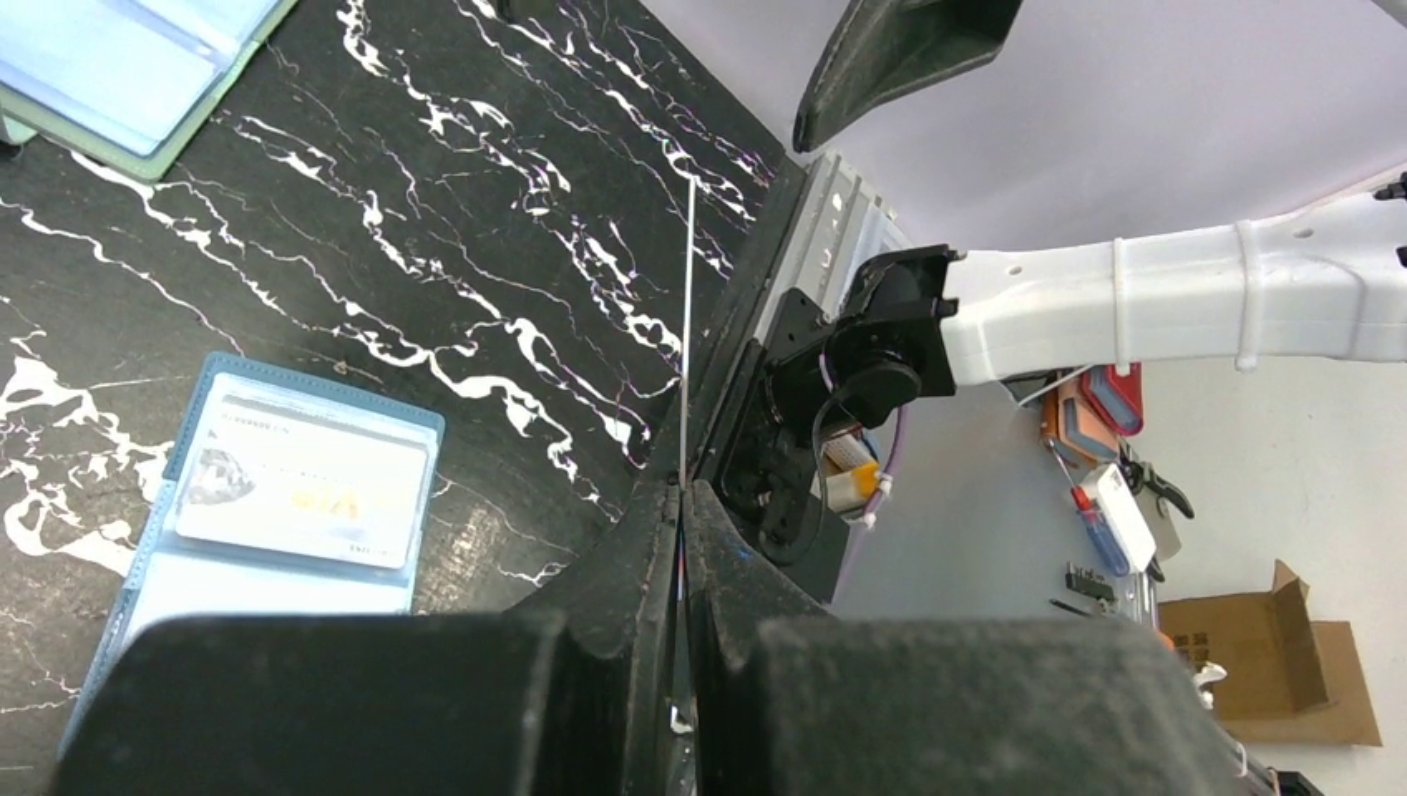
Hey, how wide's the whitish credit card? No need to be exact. About 6 centimetres
